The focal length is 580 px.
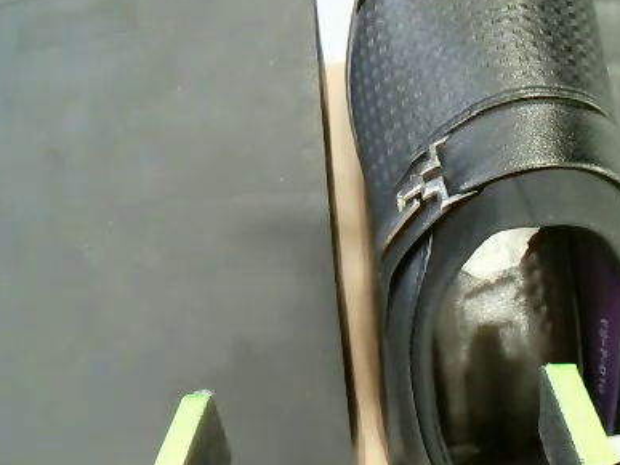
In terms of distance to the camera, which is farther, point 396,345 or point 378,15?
point 378,15

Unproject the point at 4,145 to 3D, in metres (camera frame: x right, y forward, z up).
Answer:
(-0.138, 0.235, 0.039)

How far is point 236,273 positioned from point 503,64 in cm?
13.2

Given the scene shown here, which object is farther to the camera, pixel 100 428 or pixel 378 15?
pixel 100 428

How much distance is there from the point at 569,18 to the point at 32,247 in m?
0.23

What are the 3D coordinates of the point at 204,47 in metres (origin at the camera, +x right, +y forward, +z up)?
(-0.043, 0.223, 0.074)

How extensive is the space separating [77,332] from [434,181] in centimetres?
17.4

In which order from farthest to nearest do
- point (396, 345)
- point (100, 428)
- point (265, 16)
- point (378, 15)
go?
point (100, 428), point (265, 16), point (378, 15), point (396, 345)

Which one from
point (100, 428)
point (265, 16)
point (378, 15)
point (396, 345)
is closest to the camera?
point (396, 345)

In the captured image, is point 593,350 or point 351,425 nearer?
point 593,350

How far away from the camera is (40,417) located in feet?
0.82

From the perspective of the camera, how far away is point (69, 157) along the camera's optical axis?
23.3cm

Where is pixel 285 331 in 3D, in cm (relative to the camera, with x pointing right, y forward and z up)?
(-1.0, 23.5, -4.0)

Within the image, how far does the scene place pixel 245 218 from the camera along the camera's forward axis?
0.23m

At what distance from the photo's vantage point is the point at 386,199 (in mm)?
174

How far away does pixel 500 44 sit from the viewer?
0.16 meters

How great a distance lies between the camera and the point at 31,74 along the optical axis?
23.0 cm

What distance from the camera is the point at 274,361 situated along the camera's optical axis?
0.24 meters

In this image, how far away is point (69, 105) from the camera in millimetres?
231

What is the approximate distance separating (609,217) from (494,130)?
38 mm

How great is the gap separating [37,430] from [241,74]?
0.19m

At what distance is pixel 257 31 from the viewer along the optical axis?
0.22 m

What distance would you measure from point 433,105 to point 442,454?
0.10 meters
